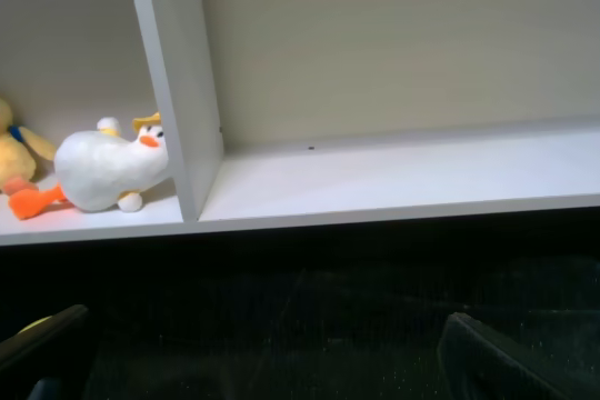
Which way should the white plush duck at pixel (110,167) slide to get farther from the centre of the photo, left or right? left
In a frame centered on the white plush duck at pixel (110,167) with image x pointing right, is the x coordinate of the yellow plush duck at pixel (1,162) negative or positive? negative
Suppose the photo fades out column by column, beginning on the left. Is the yellow plush duck at pixel (1,162) gone before the middle of the picture? yes
